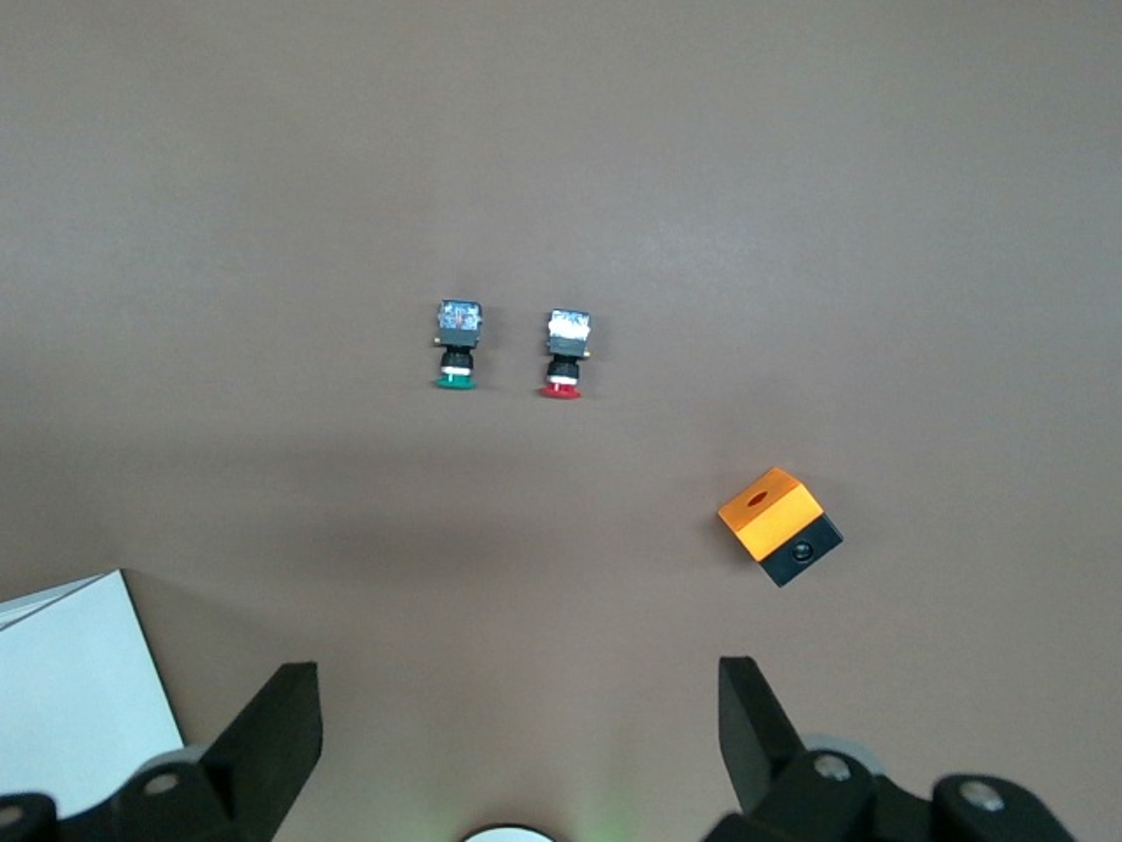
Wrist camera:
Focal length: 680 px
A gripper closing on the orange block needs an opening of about 7.0 centimetres.
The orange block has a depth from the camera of 58.0 centimetres.
